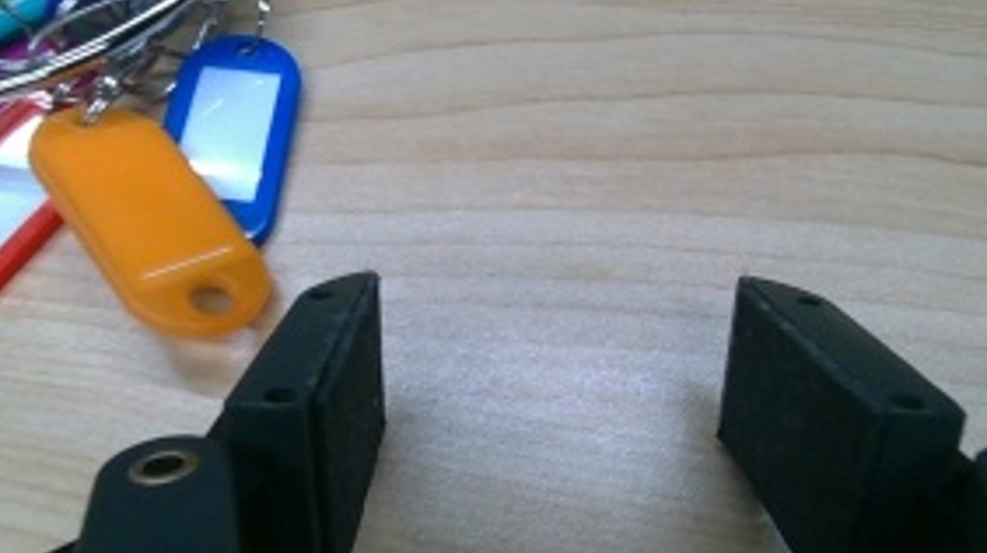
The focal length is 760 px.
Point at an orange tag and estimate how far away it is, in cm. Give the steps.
Location: (176, 257)
Edges: (95, 261), (201, 180)
Apparent size = √((201 − 95)² + (261 − 180)²) = 133 px
Actual size ≈ 2.0 cm
Depth = focal length × actual size / apparent size = 760 × 2.0 / 133 = 11.4 cm
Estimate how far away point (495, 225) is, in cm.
12.9
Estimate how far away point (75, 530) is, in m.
0.104
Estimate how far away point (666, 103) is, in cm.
14.1
